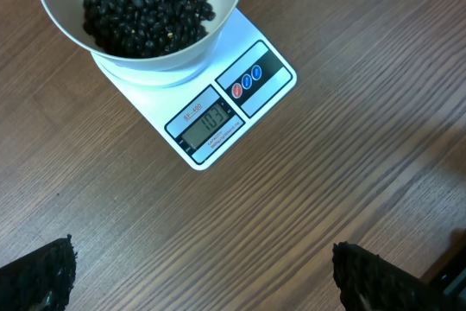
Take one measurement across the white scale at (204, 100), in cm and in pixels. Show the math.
Physical size ≈ 15.1 cm
Opposite edges: (144, 116), (248, 20)
Size in pixels = √((248 − 144)² + (116 − 20)²) = 142 px
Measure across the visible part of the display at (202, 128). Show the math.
Physical size ≈ 5.1 cm
Opposite edges: (187, 143), (222, 110)
Size in pixels = √((222 − 187)² + (143 − 110)²) = 48 px
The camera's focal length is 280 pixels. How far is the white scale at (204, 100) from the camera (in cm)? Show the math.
Distance = focal length × physical size ÷ size in pixels = 280 × 15.1 ÷ 142 = 29.8 cm
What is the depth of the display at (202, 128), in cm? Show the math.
Distance = focal length × physical size ÷ size in pixels = 280 × 5.1 ÷ 48 = 29.8 cm
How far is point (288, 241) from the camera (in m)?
0.31
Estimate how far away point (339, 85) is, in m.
0.32
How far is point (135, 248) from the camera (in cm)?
30.2
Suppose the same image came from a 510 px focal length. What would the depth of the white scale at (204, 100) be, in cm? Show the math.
Distance = focal length × physical size ÷ size in pixels = 510 × 15.1 ÷ 142 = 54.2 cm
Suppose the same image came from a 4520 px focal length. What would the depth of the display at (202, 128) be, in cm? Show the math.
Distance = focal length × physical size ÷ size in pixels = 4520 × 5.1 ÷ 48 = 480.2 cm
